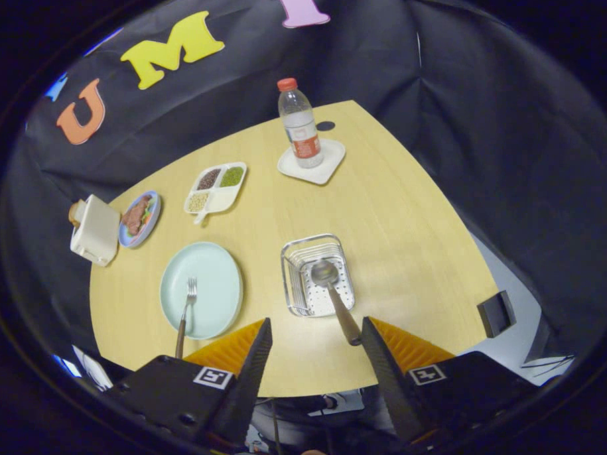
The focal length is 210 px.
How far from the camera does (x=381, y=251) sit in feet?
1.053

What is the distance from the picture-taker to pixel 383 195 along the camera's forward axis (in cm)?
37.6

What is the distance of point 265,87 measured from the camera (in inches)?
23.01

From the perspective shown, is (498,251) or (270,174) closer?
(270,174)

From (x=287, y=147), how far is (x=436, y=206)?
39.8cm

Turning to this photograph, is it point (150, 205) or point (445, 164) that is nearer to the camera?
point (150, 205)

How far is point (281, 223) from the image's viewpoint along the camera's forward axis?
40.0cm

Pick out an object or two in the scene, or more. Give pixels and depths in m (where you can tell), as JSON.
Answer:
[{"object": "white box", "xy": [95, 230]}, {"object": "water bottle", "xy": [299, 122]}, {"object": "plate", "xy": [201, 289], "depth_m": 0.361}, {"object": "white coaster", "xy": [320, 172], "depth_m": 0.436}, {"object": "wooden table", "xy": [408, 237], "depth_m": 0.321}, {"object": "wire cutlery holder", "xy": [315, 300]}]

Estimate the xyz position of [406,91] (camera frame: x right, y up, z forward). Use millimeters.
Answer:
(404, 643, 616)

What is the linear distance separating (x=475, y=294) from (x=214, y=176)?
0.635 meters

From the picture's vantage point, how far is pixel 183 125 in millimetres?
616

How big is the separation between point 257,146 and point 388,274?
0.507m

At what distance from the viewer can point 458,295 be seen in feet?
0.808

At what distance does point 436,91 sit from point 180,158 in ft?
3.314

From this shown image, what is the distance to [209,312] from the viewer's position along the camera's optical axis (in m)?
0.333

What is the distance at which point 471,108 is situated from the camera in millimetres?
418

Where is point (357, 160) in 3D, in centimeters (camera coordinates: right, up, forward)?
(11.8, 17.1, 44.1)
